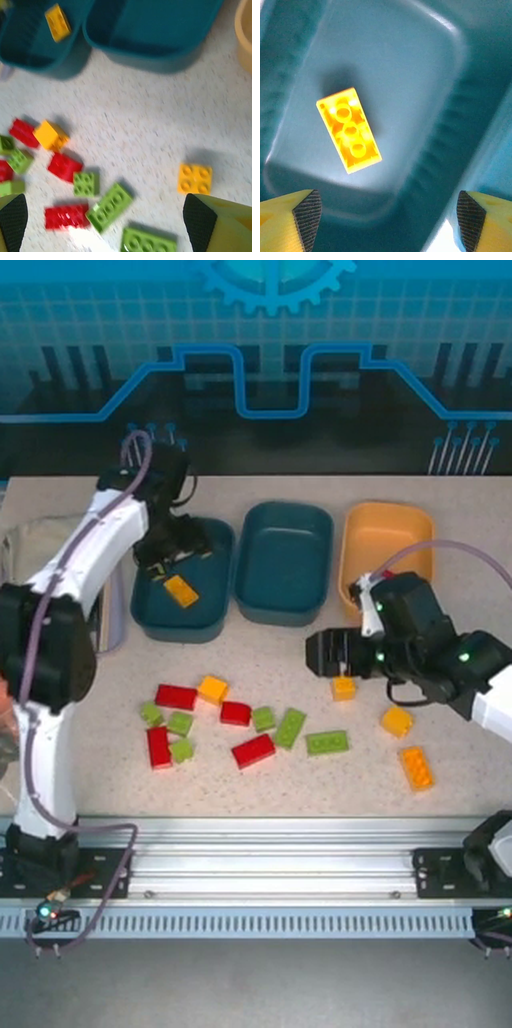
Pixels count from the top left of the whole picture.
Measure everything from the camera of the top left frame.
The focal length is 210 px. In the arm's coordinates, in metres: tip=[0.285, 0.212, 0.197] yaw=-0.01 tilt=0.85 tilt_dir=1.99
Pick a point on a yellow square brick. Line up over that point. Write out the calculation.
Yellow square brick: pixel (194, 178)
Where the gripper would land: (168, 194)
Offset right in the image ≈ 0.033 m
Offset up in the image ≈ 0.016 m
Image right, in the arm's axes = (cos(yaw), sin(yaw)) = (cos(-0.01), sin(-0.01)) = (1.000, -0.010)
Image up, in the arm's axes = (-sin(yaw), cos(yaw)) = (0.010, 1.000)
Move = offset right × image right + offset up × image up = 0.033 × (1.000, -0.010) + 0.016 × (0.010, 1.000) = (0.033, 0.016) m
New position = tip + move = (0.285, 0.212) + (0.033, 0.016) = (0.318, 0.228) m
Length of the move = √(0.033² + 0.016²) = 0.037 m
Lined up to begin with (within 0.02 m)? 0.037 ≥ 0.02, so no
